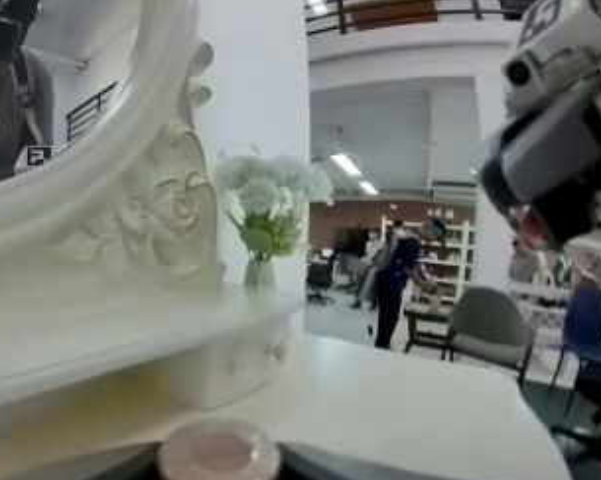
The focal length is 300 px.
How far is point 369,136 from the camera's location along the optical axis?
400.3 cm

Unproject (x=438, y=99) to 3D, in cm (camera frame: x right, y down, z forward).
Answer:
(131.1, -130.5, 276.5)

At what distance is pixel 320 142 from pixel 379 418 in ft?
13.90

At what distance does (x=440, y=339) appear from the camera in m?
2.79

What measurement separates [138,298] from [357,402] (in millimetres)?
258

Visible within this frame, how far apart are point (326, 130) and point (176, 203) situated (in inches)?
152.21

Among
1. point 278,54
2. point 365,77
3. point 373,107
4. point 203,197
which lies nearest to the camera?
point 203,197

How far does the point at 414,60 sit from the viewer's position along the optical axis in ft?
8.02

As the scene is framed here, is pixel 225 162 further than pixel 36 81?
Yes

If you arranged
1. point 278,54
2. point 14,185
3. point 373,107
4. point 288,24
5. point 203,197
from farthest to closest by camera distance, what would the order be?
1. point 373,107
2. point 288,24
3. point 278,54
4. point 203,197
5. point 14,185

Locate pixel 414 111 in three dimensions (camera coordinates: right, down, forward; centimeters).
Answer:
(120.3, -132.3, 311.4)

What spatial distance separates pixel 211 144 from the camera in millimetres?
405

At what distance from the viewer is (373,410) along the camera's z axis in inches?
10.98

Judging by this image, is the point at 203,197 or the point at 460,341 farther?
the point at 460,341

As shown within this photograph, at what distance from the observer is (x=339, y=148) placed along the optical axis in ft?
14.16

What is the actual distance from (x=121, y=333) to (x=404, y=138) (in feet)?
13.86

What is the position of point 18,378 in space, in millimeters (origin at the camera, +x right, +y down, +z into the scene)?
(-140, 68, 95)

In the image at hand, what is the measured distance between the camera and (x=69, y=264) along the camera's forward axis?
0.21 meters

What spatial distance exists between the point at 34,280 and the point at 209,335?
6.16 inches

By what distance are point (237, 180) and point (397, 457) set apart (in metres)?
0.36

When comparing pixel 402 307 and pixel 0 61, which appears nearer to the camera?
pixel 0 61

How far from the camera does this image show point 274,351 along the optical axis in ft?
1.05

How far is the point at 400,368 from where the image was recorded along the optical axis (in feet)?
1.31
